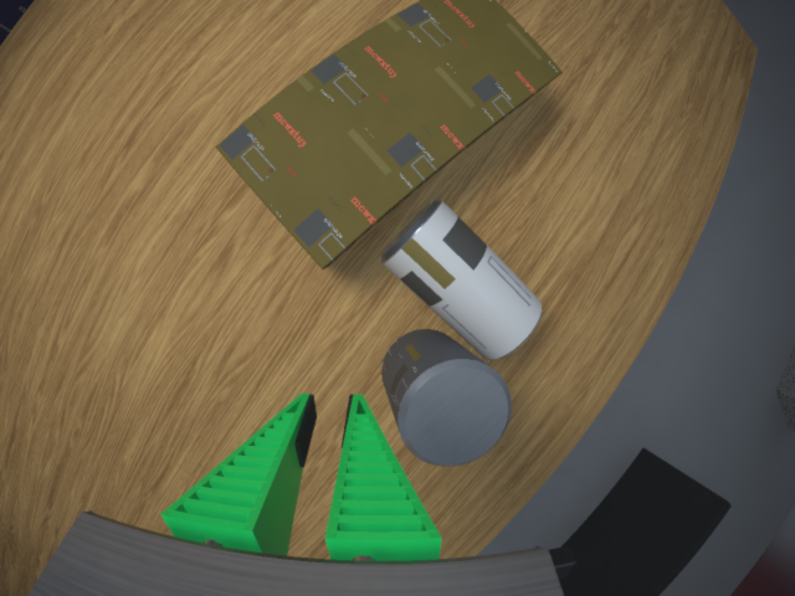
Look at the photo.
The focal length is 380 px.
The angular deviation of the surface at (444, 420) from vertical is 90°.
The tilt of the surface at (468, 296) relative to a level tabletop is 18°.
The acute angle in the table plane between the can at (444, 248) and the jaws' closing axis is 43°.
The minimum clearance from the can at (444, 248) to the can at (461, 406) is 0.2 in.
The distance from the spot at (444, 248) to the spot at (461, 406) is 4.1 in.
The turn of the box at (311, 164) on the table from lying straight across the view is 41°.
